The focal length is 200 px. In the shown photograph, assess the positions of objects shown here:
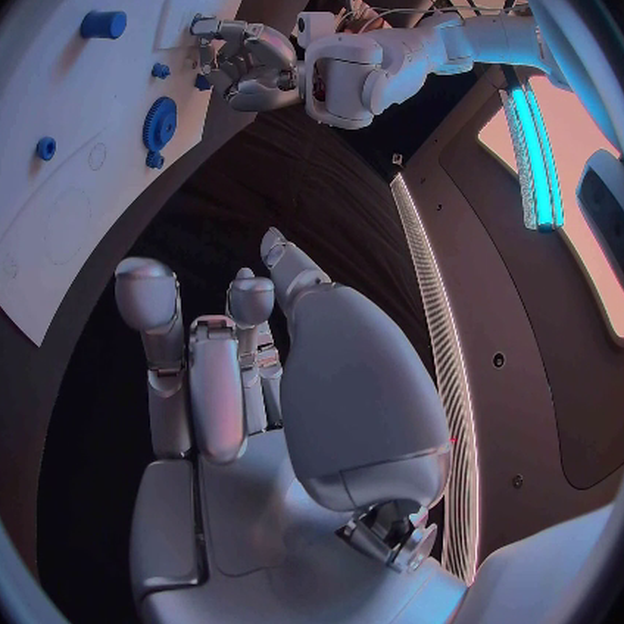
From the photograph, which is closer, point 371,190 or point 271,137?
point 271,137

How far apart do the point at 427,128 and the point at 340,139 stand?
53.03 inches

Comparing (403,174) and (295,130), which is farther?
(403,174)

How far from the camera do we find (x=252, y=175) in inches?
38.51

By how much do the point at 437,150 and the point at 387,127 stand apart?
80.2 centimetres

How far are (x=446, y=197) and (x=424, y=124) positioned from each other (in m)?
1.336

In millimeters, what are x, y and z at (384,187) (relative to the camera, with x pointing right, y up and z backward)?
(1040, 1396, -2492)

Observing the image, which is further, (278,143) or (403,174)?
(403,174)

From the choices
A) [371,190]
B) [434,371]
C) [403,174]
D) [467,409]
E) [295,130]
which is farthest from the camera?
[403,174]

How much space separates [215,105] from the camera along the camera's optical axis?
28.8 centimetres

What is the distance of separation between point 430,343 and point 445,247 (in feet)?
2.519

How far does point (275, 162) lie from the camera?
1.168m

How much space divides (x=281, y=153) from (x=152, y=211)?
1268 millimetres

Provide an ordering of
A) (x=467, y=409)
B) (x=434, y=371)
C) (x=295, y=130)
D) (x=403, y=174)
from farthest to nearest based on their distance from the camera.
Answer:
(x=403, y=174), (x=295, y=130), (x=434, y=371), (x=467, y=409)

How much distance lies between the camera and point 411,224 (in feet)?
6.836

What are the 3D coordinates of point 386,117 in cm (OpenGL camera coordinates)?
(110.4, 223.3, -222.3)

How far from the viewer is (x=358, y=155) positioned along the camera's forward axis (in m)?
2.492

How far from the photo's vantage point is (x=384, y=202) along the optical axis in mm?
2154

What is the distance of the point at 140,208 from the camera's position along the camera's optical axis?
0.737 ft

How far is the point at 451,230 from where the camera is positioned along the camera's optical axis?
1567mm

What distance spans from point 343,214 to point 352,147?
5.959ft

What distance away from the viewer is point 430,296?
154.0 cm

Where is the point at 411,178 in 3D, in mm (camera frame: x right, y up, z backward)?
(1446, 1522, -2418)
